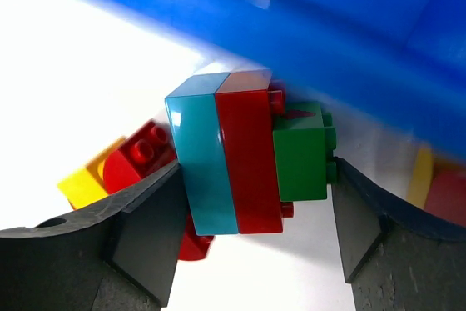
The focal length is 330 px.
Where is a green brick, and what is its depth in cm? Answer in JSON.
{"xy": [301, 152], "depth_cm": 11.8}
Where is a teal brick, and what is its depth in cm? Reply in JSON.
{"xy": [199, 155], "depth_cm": 12.3}
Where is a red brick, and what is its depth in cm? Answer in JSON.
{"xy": [248, 151], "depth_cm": 12.0}
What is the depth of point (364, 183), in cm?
10.7
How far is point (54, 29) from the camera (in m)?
0.143
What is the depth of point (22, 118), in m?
0.162
